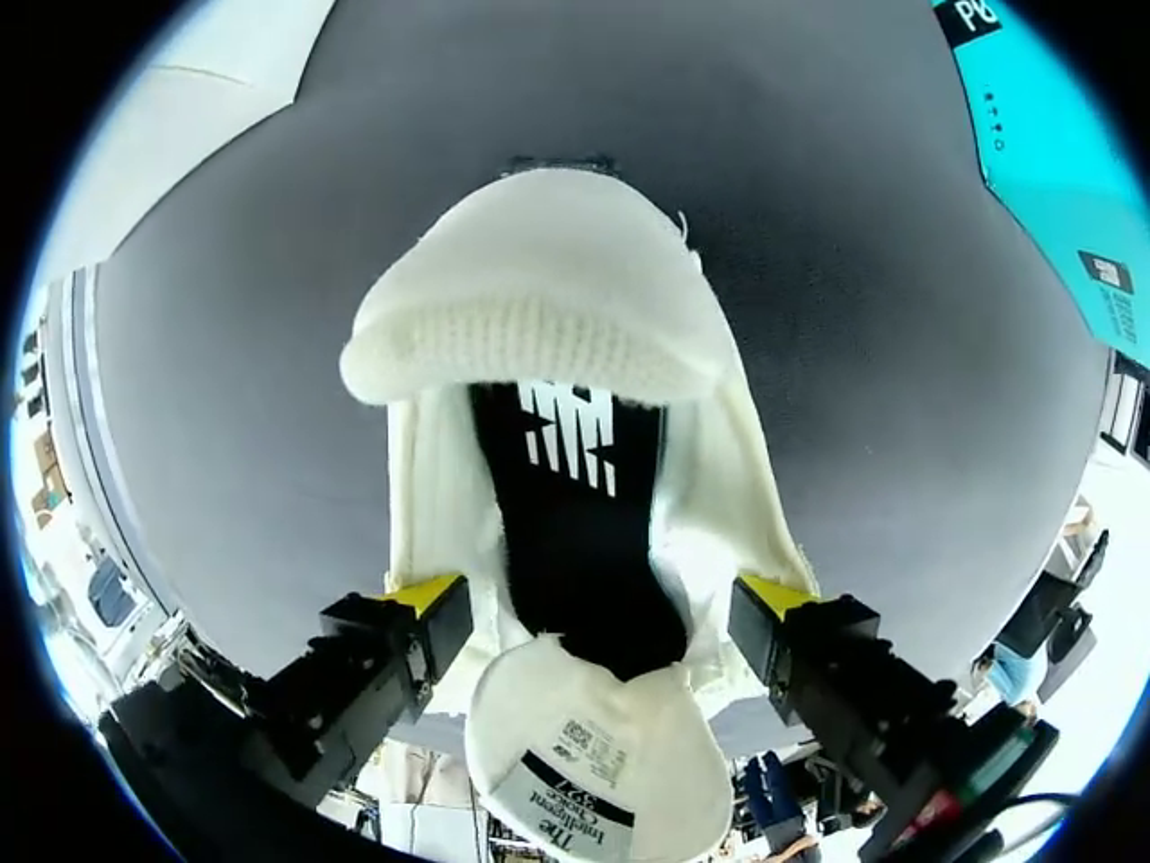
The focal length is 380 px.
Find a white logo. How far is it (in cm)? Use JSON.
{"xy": [577, 412], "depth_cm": 11.8}
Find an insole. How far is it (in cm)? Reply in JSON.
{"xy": [568, 450], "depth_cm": 12.4}
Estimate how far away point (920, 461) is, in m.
0.172
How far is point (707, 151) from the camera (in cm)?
11.2
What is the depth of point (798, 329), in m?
0.143
